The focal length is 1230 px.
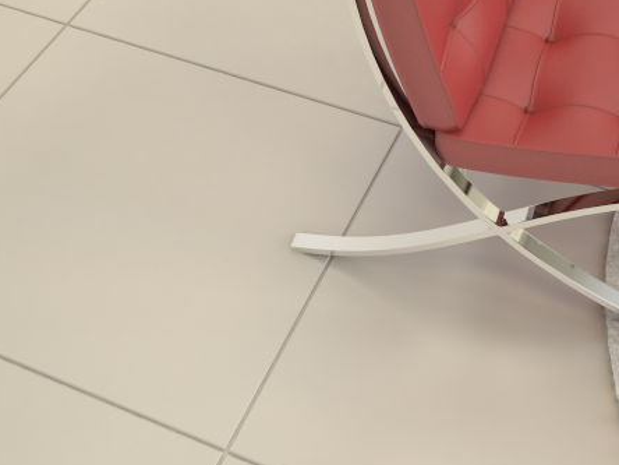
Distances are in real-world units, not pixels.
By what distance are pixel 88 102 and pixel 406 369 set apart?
0.78m

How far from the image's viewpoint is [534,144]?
1684 millimetres

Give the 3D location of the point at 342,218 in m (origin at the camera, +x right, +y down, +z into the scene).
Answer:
(0.05, -0.02, 2.05)

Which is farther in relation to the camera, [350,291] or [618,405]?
[350,291]

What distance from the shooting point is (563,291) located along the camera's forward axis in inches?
76.9

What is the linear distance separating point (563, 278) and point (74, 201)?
804mm

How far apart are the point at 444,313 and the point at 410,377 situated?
0.13m

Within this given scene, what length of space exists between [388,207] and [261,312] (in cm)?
30

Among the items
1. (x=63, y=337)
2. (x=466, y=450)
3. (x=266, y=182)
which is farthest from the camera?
(x=266, y=182)

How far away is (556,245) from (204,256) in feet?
1.85

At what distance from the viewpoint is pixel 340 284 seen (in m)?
1.96

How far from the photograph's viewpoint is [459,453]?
1.77 meters

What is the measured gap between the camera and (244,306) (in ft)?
6.33

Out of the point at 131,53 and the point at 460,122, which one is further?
the point at 131,53

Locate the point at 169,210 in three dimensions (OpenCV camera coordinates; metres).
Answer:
(-0.23, -0.04, 2.06)

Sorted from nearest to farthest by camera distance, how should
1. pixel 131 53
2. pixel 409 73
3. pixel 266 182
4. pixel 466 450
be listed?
pixel 409 73, pixel 466 450, pixel 266 182, pixel 131 53

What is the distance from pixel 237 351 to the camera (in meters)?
1.88

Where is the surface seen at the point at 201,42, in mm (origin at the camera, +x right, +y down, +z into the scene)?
(-206, -361, 2334)

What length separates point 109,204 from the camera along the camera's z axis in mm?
2065

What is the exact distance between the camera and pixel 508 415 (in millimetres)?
1811

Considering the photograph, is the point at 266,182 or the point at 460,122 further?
the point at 266,182

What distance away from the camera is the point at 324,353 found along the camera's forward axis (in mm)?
1876

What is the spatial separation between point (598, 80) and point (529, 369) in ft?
1.42
